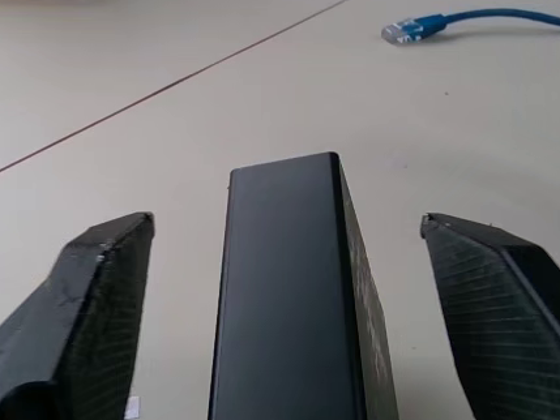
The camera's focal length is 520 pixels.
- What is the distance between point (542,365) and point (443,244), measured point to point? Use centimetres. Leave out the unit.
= 3.6
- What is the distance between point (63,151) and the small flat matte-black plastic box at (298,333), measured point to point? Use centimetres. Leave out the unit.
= 16.7
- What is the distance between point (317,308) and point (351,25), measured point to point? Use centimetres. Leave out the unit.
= 28.9
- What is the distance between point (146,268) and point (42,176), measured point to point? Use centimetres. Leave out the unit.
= 12.1
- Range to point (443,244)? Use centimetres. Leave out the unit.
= 10.0
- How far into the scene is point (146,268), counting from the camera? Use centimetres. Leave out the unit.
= 10.0
